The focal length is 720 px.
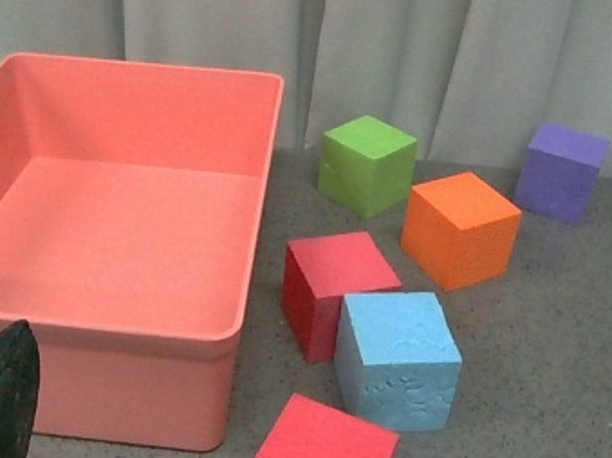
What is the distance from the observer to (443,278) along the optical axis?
0.556m

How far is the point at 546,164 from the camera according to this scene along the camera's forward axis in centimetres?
63.7

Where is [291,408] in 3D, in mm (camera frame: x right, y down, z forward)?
(-8, 93, 374)

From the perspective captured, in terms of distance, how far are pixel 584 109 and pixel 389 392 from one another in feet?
1.336

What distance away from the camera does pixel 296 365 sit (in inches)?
18.90

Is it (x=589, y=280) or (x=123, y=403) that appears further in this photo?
(x=589, y=280)

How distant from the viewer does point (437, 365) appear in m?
0.410

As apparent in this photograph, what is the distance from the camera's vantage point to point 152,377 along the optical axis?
14.46 inches

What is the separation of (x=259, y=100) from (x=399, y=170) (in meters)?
0.137

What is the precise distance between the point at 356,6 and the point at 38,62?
282mm

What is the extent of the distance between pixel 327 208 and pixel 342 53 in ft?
0.471

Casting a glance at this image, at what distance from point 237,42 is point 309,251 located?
0.272 m

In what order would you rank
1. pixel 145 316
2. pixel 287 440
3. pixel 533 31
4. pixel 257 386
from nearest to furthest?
pixel 287 440 → pixel 257 386 → pixel 145 316 → pixel 533 31

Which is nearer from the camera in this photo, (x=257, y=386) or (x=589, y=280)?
(x=257, y=386)

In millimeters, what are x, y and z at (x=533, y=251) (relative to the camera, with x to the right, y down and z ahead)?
(191, 19, 617)

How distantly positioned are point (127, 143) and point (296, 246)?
0.248 m

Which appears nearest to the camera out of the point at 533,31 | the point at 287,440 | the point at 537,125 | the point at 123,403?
the point at 287,440

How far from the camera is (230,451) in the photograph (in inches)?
16.42

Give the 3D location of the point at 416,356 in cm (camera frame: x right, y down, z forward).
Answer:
(6.2, 7.1, 41.1)

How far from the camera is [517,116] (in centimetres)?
68.5

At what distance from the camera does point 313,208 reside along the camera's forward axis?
64.5 centimetres

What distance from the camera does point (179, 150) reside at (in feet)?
2.160

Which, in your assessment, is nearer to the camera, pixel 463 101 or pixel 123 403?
pixel 123 403
